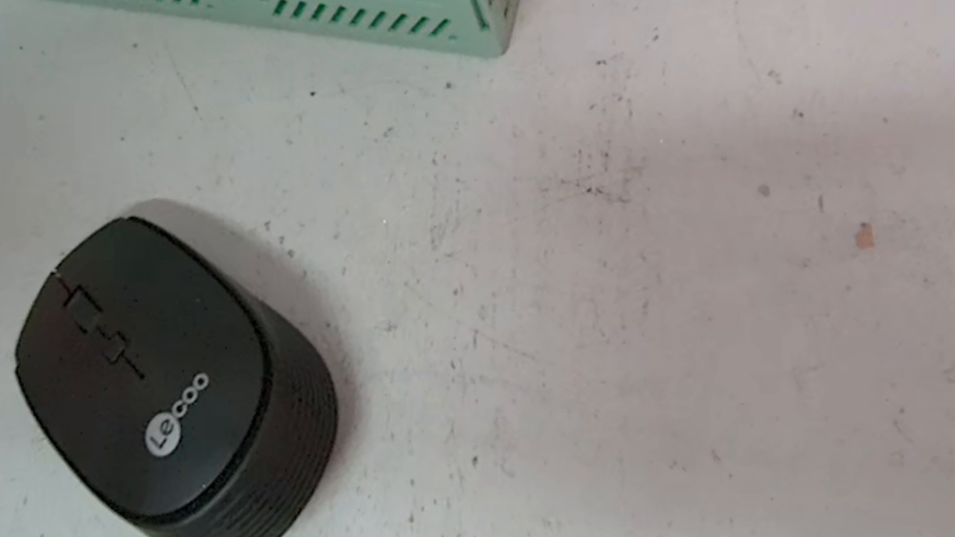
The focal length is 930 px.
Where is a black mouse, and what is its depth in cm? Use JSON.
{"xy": [175, 390], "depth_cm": 23.0}
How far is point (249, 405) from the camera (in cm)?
22.5
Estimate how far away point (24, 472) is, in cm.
26.3
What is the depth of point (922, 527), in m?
0.212
